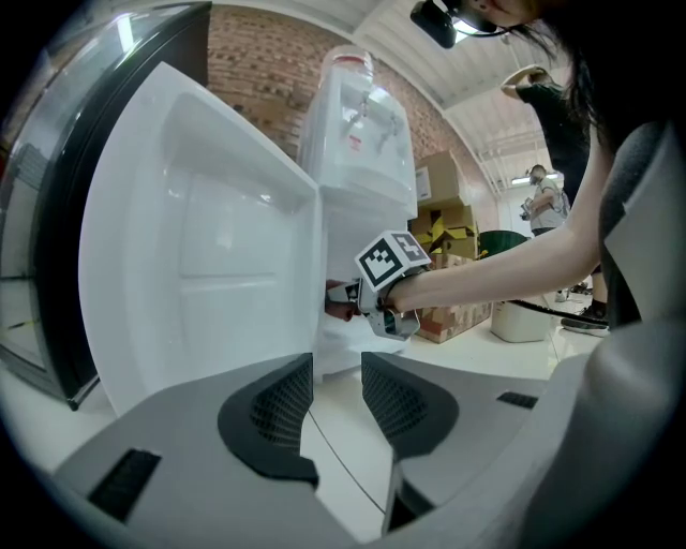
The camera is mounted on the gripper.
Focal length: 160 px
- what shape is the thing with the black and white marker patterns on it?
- it's shaped like a cube.
- How far back is pixel 402,347 relative to pixel 330,150, as seen by the camera?
- 147mm.
- Let me know the depth of pixel 472,316.
- 594mm.
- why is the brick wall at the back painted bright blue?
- it isn't blue, it's reddish brown
- What's the distance from my viewpoint to the door at 215,248?
- 147mm.
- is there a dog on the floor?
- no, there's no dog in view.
- From the camera, how far is pixel 317,240?
- 292mm.
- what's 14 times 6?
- 14 times 6 is 84.
